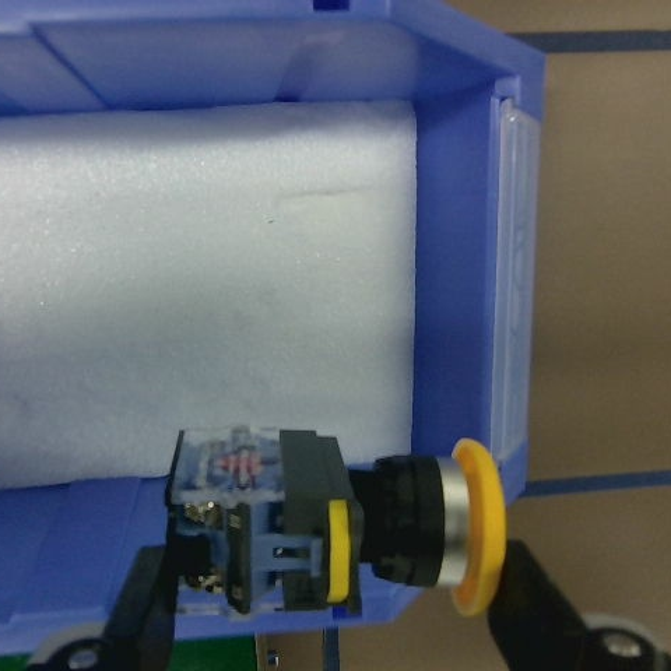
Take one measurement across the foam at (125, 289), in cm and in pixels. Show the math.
True span ~ 16.5 cm
Opposite edges: (116, 113), (136, 474)
Span in the image = sqrt((136 - 116)**2 + (474 - 113)**2) = 362 px
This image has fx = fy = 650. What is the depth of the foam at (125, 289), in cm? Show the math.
Depth = focal length * true span / span in the image = 650 * 16.5 / 362 = 29.6 cm
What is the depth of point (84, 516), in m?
0.275
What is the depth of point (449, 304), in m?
0.293
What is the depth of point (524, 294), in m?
0.283
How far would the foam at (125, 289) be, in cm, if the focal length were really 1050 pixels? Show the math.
Depth = focal length * true span / span in the image = 1050 * 16.5 / 362 = 47.9 cm
